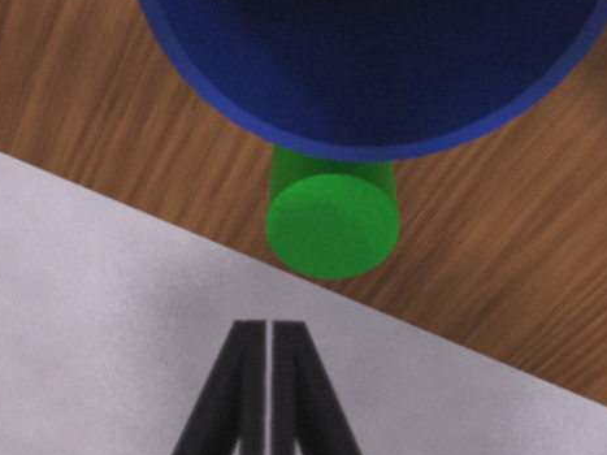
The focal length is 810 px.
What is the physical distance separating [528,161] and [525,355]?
0.301 ft

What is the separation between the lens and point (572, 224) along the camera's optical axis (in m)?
0.281

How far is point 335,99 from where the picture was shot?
15.1 cm

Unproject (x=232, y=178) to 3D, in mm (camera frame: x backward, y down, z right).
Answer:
(-272, -16, -24)

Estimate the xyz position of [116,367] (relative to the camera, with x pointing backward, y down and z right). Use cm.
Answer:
(-33.5, 5.8, -7.8)

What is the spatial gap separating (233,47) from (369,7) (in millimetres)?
50

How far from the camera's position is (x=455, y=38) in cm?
15.9

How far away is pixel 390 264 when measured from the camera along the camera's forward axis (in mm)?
294

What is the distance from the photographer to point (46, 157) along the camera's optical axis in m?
0.268

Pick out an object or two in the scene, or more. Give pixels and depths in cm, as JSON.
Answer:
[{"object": "cylinder", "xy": [330, 213], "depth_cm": 17.8}]

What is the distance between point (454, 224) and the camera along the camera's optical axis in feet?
0.925

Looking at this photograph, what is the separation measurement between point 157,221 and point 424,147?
165mm

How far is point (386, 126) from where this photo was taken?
143 millimetres

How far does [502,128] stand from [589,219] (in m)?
0.049

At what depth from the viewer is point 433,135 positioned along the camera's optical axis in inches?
5.42
